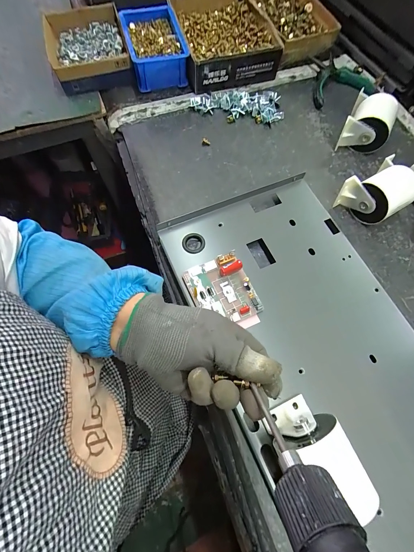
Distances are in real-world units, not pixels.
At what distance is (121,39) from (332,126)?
41.2 centimetres

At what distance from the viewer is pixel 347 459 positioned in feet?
0.654

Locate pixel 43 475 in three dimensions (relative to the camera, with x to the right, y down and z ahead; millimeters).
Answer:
(-107, 130, 169)

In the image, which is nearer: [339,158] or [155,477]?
[155,477]

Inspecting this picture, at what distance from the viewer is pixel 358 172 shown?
432mm

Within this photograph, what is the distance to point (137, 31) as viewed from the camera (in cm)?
43.6

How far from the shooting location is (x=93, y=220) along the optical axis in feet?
2.983

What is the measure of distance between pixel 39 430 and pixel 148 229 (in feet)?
0.887

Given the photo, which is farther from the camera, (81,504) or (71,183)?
(71,183)

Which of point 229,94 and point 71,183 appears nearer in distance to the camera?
point 229,94

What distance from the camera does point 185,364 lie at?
21.7cm

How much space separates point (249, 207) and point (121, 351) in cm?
25.8

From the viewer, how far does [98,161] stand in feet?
1.764

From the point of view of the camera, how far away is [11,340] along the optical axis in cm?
18.4

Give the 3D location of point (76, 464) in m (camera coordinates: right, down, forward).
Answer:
(-0.099, 0.142, 0.194)

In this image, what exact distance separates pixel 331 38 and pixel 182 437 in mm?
820

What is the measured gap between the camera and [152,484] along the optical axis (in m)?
0.359

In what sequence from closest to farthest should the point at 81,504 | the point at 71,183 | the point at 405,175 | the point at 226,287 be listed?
1. the point at 81,504
2. the point at 226,287
3. the point at 405,175
4. the point at 71,183

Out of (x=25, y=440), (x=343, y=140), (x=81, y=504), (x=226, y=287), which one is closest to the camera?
(x=25, y=440)

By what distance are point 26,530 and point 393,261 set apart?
46.6 cm

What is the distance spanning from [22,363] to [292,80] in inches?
24.65

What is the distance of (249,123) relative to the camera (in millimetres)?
453

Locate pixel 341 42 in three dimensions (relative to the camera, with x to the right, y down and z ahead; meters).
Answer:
(0.286, -0.497, 0.549)
